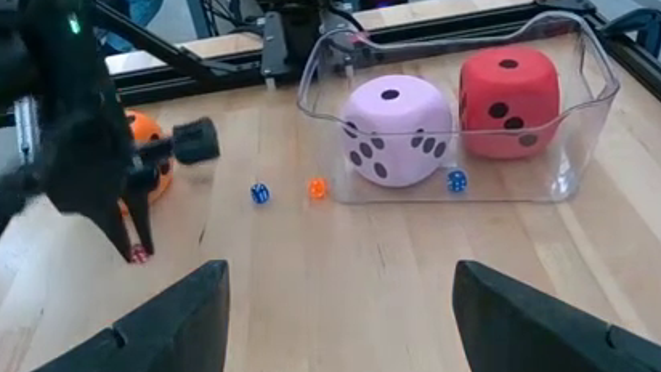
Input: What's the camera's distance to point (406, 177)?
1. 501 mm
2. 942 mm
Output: 1
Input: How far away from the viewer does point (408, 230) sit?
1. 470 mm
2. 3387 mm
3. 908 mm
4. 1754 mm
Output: 1
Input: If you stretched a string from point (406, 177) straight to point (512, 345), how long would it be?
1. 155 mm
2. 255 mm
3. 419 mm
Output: 3
